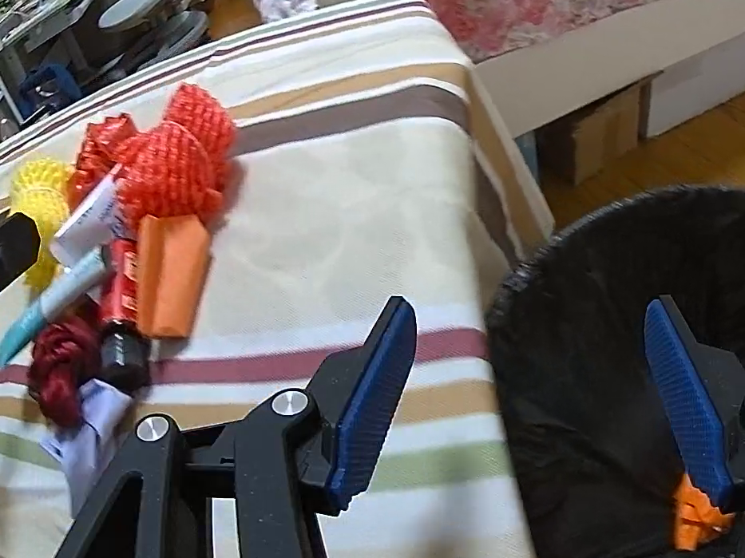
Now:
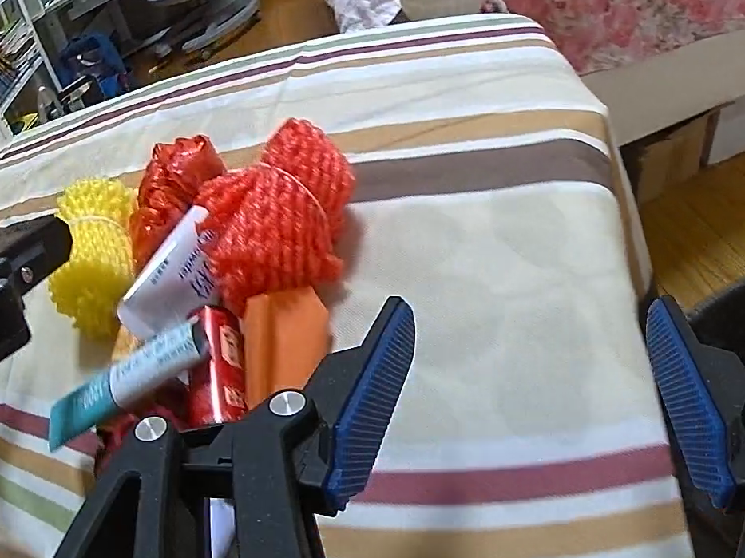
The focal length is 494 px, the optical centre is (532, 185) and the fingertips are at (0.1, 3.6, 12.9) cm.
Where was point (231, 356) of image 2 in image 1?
[132, 273]
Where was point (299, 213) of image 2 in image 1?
[183, 153]
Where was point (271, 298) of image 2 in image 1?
[159, 221]
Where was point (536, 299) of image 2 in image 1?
[372, 209]
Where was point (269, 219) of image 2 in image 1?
[160, 158]
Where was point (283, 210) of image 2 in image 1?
[171, 150]
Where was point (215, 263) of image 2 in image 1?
[122, 197]
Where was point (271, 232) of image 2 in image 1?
[161, 167]
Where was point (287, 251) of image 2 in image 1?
[172, 182]
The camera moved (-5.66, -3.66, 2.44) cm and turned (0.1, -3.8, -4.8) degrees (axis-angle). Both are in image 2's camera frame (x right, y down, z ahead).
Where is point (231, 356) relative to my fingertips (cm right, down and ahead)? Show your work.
In image 1: (132, 273)
Lens distortion: too large to triangulate
Depth ~ 14.4 cm
Right of the camera ~ -10.7 cm
Down from the camera ~ 6.1 cm
From the fingertips = (right, down, depth) - fingertips = (-10.7, 6.1, 14.4) - (0.1, 3.6, 12.9) = (-10.8, 2.5, 1.5) cm
Between the fingers? no
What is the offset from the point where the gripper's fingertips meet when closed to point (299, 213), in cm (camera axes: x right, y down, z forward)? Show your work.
In image 1: (183, 153)
Lens distortion: too large to triangulate
Depth ~ 16.4 cm
Right of the camera ~ -8.4 cm
Down from the camera ~ 1.0 cm
From the fingertips = (right, down, depth) - fingertips = (-8.4, 1.0, 16.4) - (0.1, 3.6, 12.9) = (-8.5, -2.6, 3.5) cm
Between the fingers? no
